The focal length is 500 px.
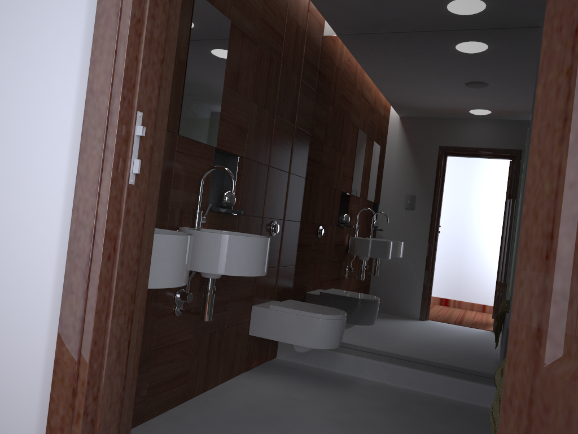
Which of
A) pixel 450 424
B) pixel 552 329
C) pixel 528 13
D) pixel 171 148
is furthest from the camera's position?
pixel 528 13

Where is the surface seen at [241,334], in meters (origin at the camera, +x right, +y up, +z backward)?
(-0.28, -0.69, -2.97)

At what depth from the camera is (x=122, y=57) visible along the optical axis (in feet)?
2.98

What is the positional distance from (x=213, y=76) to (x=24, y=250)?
1558 mm

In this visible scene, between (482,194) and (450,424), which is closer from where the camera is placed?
(450,424)

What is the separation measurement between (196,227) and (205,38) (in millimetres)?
873

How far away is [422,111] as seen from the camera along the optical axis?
334cm

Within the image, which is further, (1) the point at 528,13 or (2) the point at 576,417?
(1) the point at 528,13

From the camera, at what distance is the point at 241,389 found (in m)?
2.76

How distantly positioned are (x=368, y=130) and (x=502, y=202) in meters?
0.99

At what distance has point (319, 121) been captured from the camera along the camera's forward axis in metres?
3.62

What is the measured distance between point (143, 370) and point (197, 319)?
42 centimetres

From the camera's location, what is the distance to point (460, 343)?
3169mm

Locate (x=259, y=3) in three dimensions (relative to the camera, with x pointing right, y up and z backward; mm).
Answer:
(-160, 1173, -2755)

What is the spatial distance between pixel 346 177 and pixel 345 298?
0.84 m

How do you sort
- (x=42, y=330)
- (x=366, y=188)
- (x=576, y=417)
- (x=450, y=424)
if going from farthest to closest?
(x=366, y=188), (x=450, y=424), (x=42, y=330), (x=576, y=417)

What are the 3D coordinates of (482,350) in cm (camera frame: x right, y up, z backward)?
(121, -83, -312)

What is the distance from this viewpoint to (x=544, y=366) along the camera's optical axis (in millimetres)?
548

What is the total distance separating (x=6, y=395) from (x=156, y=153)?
59 cm

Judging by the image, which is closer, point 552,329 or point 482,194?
point 552,329

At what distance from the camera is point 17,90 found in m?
1.08

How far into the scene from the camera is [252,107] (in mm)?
2795

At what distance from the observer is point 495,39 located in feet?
10.4
